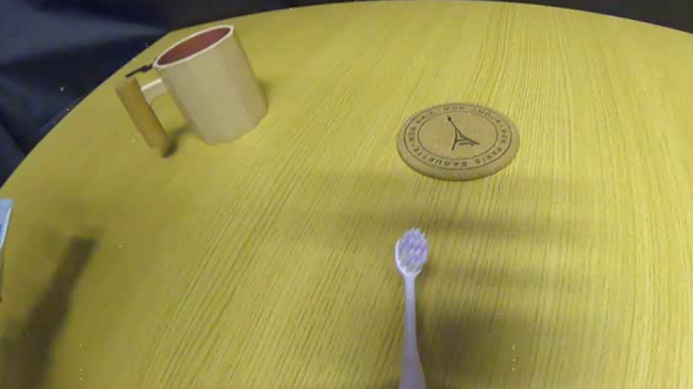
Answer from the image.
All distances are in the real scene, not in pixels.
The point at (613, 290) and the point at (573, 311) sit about 3.0 cm from each other.
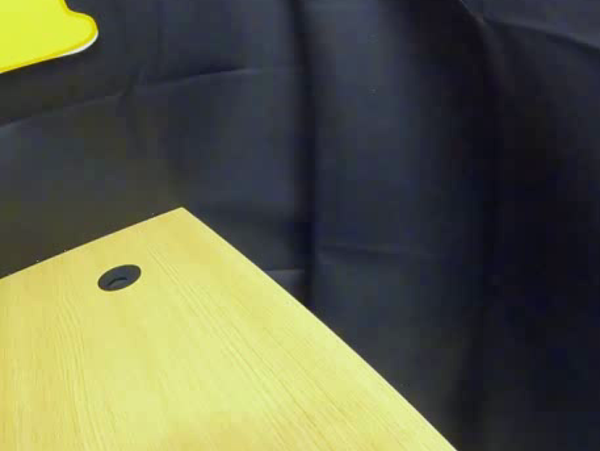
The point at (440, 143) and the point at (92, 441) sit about 53.3 cm from each other.
